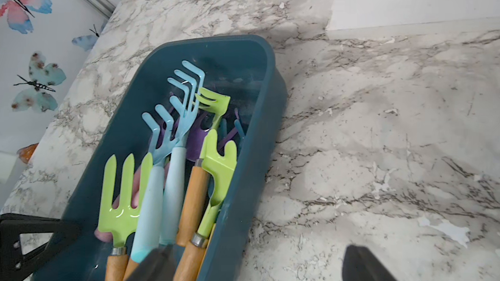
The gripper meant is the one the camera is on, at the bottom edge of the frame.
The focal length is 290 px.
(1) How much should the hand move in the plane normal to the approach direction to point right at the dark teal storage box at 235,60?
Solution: Left by 2.1cm / down by 3.0cm
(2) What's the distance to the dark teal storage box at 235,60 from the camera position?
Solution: About 36.8cm
